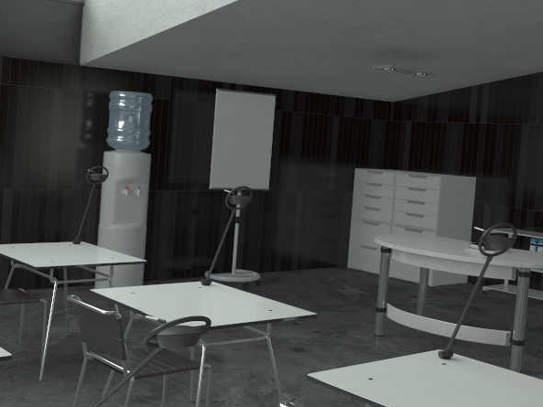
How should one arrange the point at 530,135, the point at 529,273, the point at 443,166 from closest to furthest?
the point at 529,273 → the point at 530,135 → the point at 443,166

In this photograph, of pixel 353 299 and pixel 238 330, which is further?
pixel 353 299

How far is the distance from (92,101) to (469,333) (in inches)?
154

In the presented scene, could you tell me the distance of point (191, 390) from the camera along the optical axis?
4.41 m

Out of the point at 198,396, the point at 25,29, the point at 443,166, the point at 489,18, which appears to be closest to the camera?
the point at 198,396

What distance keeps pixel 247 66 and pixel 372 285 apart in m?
2.61

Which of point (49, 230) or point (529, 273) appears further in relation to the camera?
point (49, 230)

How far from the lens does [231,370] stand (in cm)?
505

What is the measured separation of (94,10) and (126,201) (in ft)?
5.49

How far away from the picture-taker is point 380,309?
6.12 metres

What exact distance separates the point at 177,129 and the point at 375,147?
275cm

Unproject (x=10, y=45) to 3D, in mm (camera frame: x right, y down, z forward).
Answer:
(-2167, -1319, 6816)

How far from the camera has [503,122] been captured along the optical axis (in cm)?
847

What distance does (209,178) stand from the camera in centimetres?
818

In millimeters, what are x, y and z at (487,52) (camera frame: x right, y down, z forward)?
(1937, -1354, 7159)

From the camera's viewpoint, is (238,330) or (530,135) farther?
(530,135)

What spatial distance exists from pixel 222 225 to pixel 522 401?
593cm

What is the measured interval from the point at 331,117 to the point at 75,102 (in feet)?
10.0

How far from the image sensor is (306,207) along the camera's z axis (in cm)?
903

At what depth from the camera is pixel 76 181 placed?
7307 mm

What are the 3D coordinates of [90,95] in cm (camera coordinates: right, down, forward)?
(-161, -97, 730)

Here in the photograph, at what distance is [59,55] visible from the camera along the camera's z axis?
23.3 feet

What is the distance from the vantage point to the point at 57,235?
726 cm
